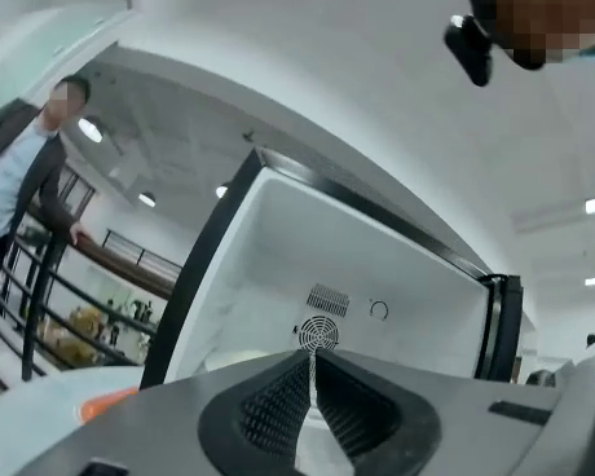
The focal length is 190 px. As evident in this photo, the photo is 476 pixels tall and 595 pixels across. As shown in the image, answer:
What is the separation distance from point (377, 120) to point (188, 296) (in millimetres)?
1707

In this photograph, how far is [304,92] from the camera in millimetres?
1171

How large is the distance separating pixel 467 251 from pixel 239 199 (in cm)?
220.9

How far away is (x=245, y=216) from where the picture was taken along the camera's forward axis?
188mm

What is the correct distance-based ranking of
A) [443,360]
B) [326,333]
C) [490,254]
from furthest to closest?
1. [490,254]
2. [326,333]
3. [443,360]

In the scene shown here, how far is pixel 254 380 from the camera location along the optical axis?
67 millimetres

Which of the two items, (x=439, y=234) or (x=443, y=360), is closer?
(x=443, y=360)

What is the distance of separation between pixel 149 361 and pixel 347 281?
35.1 centimetres

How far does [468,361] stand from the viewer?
0.629ft

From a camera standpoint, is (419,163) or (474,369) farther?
(419,163)

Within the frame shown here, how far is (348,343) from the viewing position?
359mm

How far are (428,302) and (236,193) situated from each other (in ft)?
1.220

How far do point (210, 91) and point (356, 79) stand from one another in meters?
1.195

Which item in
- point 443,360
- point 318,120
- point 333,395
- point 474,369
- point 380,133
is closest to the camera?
point 333,395

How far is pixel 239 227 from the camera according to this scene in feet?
0.602

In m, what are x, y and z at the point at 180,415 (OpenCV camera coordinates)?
(-0.038, 0.054, 0.042)

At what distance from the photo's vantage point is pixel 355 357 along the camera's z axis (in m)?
0.087

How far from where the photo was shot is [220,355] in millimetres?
293

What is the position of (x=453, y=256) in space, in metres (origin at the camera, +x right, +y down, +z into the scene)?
(0.209, 0.022, 0.217)

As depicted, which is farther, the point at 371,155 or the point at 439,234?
the point at 439,234

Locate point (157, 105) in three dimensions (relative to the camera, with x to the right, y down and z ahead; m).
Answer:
(-2.173, -2.079, 2.405)

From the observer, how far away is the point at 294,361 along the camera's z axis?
8.7 centimetres

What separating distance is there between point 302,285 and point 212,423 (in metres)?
0.341
